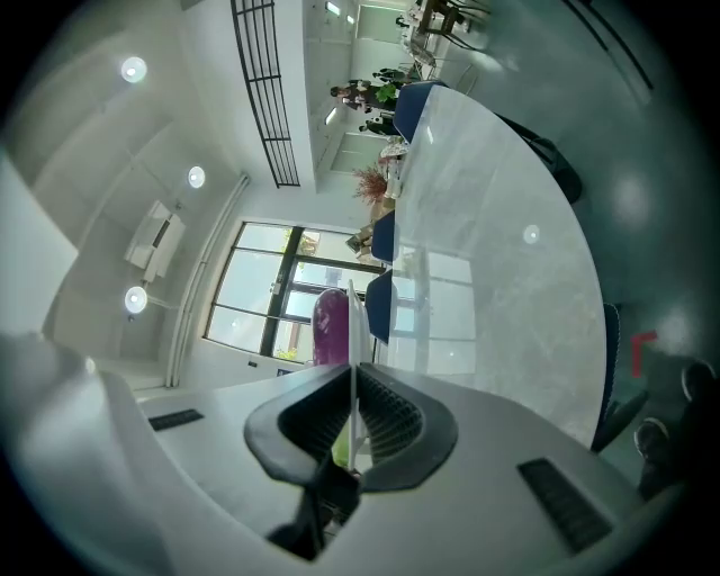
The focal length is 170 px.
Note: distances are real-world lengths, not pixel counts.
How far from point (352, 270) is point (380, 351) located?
2.070 m

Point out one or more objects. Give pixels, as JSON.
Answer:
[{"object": "plate", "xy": [353, 336]}]

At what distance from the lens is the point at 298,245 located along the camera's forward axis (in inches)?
173.32

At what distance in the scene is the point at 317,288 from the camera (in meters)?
4.080

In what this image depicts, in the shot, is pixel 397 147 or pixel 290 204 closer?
pixel 397 147

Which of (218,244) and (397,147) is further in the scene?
(218,244)

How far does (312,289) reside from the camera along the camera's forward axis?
405.8cm

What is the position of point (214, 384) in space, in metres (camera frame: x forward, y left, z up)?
(2.831, 3.276, -2.334)

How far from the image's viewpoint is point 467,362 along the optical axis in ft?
0.746

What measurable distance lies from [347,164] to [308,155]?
209.7cm

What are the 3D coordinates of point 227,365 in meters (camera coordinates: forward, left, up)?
(3.040, 2.920, -1.866)

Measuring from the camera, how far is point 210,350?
3.082m

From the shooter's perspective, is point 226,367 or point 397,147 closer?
point 397,147

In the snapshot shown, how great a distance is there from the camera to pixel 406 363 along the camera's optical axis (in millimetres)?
465

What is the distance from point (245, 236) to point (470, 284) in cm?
559.9

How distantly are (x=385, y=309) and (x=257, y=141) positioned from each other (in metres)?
5.141

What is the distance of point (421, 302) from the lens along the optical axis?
44.8 centimetres

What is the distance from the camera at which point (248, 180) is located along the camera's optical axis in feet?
14.364
